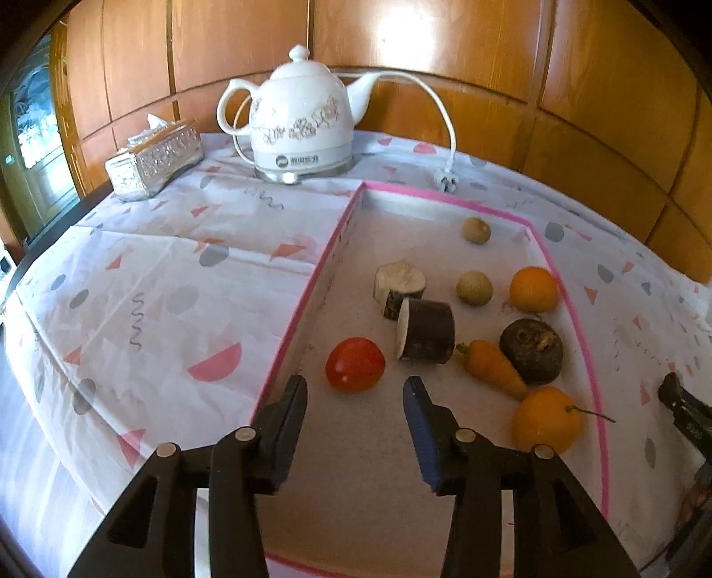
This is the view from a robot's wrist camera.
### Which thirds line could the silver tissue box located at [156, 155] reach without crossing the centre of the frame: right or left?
Left

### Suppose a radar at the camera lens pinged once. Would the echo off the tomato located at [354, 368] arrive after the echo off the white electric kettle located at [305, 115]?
No

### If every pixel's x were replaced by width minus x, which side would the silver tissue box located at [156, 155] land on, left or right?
Right

